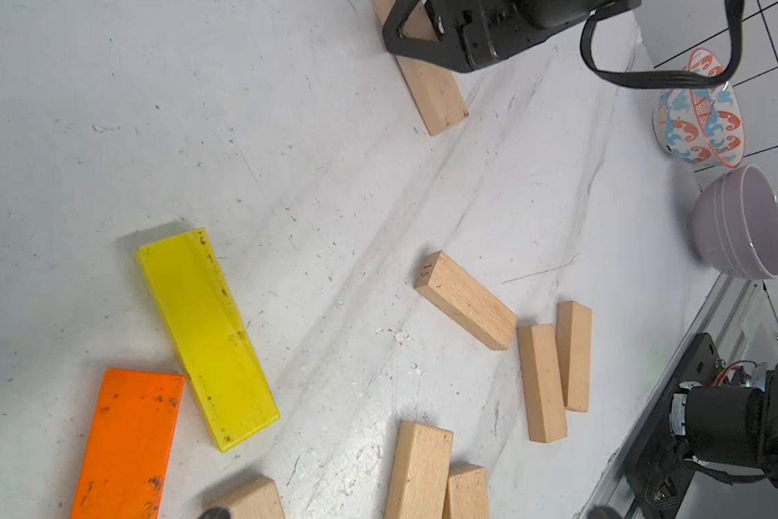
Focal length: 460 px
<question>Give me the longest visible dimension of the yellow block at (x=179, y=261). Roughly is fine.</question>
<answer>3 inches</answer>
